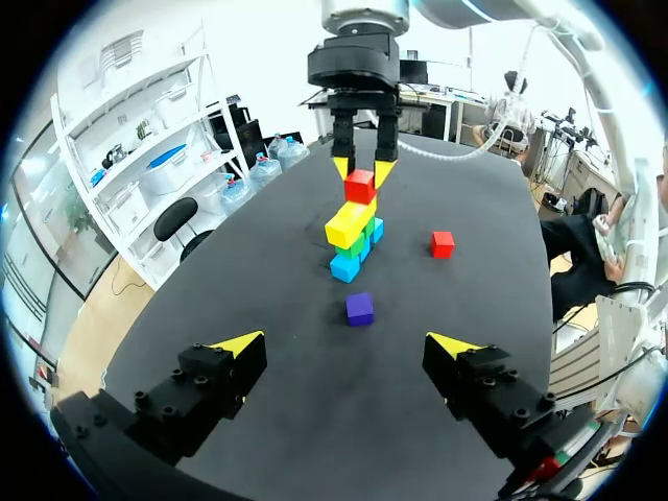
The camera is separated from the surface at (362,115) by 2.844 m.
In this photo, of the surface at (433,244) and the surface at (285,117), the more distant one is the surface at (285,117).
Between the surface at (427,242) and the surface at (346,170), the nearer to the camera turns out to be the surface at (346,170).
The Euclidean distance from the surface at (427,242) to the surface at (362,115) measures 3.262 m.
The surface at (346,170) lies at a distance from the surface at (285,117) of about 2.559 m.
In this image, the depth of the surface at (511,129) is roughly 1.329 m.
